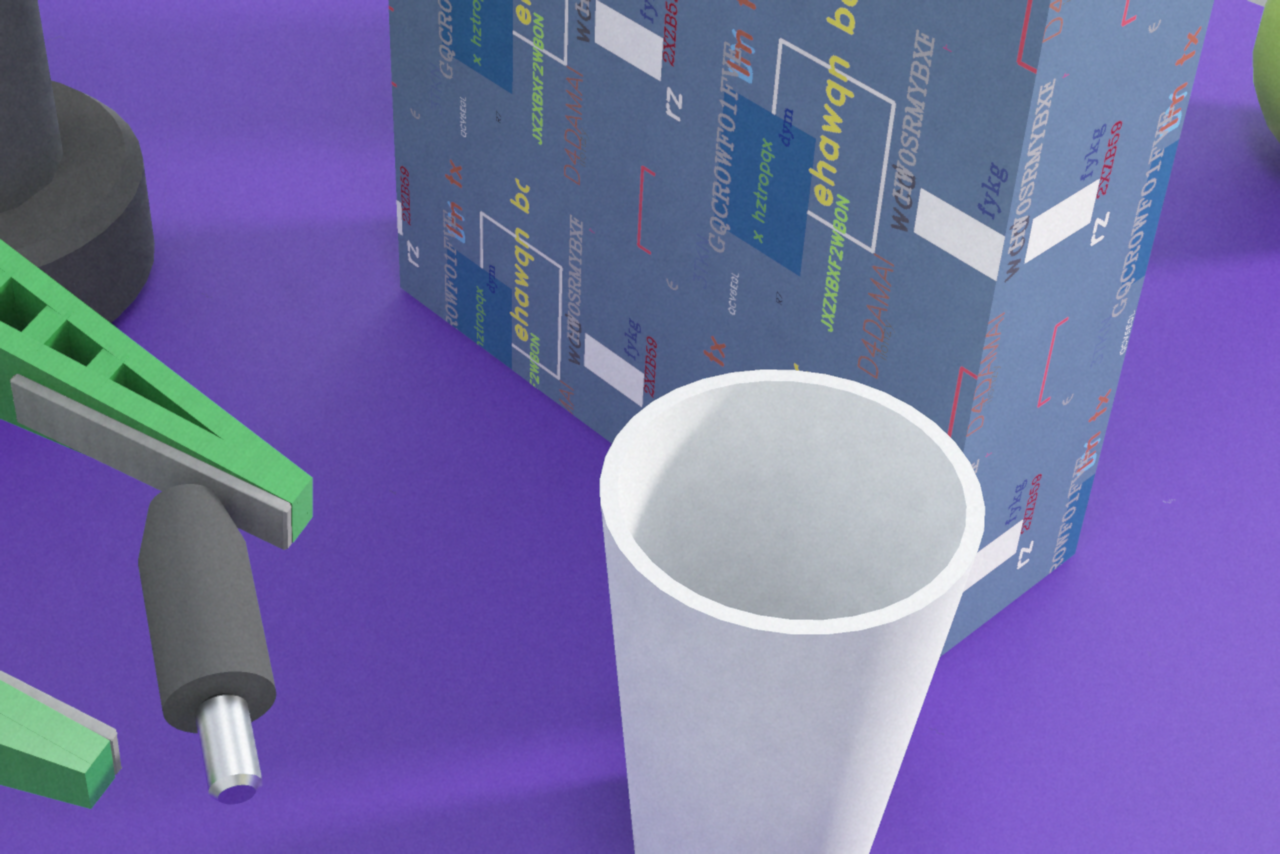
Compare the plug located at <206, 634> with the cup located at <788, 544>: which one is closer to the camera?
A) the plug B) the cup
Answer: A
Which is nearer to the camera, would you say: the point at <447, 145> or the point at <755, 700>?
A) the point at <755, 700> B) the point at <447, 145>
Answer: A
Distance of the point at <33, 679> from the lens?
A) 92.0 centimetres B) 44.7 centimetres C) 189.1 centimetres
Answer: B
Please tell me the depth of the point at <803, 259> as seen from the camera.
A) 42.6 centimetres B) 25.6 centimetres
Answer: A
